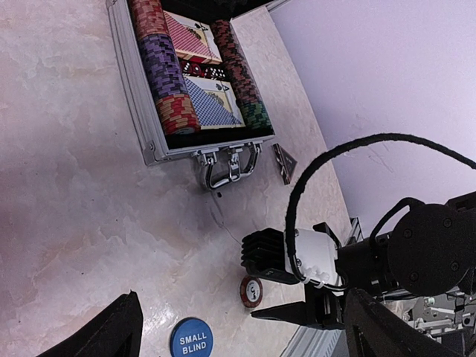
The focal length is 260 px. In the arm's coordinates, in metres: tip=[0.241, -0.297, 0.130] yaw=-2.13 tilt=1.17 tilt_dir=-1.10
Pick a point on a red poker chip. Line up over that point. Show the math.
Red poker chip: at (250, 286)
Where the gripper would land: (112, 297)
Error right in the picture ≈ 0.163 m
Error up in the picture ≈ 0.018 m
Picture right, in the arm's axes = (cos(yaw), sin(yaw)) = (cos(-2.13), sin(-2.13)) = (-0.531, -0.848)
Picture up, in the arm's axes = (-sin(yaw), cos(yaw)) = (0.848, -0.531)
Move = error right · picture right + error up · picture up = 0.163 · (-0.531, -0.848) + 0.018 · (0.848, -0.531) = (-0.071, -0.148) m
Target = tip + move = (0.241, -0.297) + (-0.071, -0.148) = (0.170, -0.445) m
Length of the move = √((-0.071)² + (-0.148)²) = 0.164 m
Lined up before the move (within 0.02 m)? 0.164 ≥ 0.02, so no
